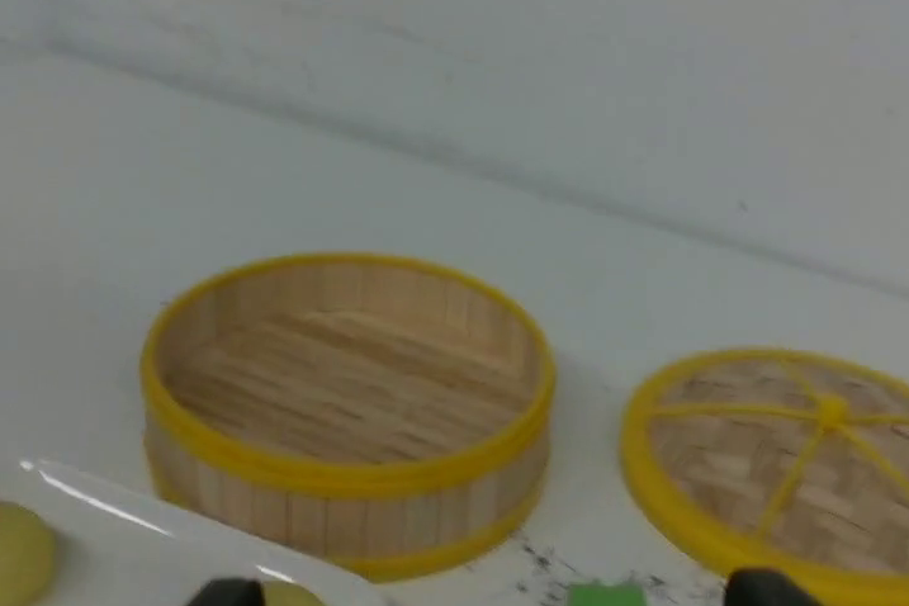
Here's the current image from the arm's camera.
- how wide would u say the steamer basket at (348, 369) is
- Approximately 20.2 centimetres.
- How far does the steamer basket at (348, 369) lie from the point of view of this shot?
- I'd say 67.1 centimetres.
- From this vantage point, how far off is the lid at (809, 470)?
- I'd estimate 60.5 centimetres.
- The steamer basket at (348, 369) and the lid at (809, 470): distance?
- The distance is about 26.2 centimetres.
